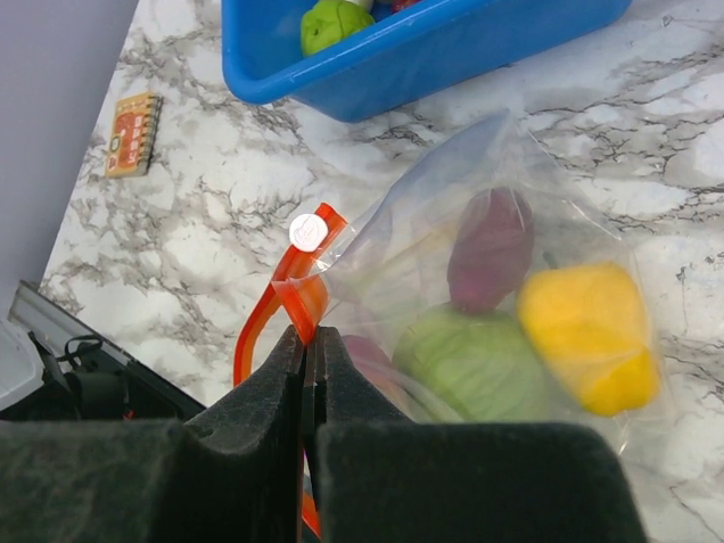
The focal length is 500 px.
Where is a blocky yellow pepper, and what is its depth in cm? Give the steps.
Location: (584, 319)
Edge pixels: (568, 268), (613, 415)
Apparent size = √((613 - 568)² + (415 - 268)²) = 154 px
True size ≈ 8.8 cm
Distance from the camera = focal length · true size / apparent size = 500 · 8.8 / 154 = 28.6 cm
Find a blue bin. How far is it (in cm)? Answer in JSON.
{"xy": [453, 48], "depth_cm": 34.6}
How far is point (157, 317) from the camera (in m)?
0.554
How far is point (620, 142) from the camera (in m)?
0.339
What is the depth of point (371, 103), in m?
0.415
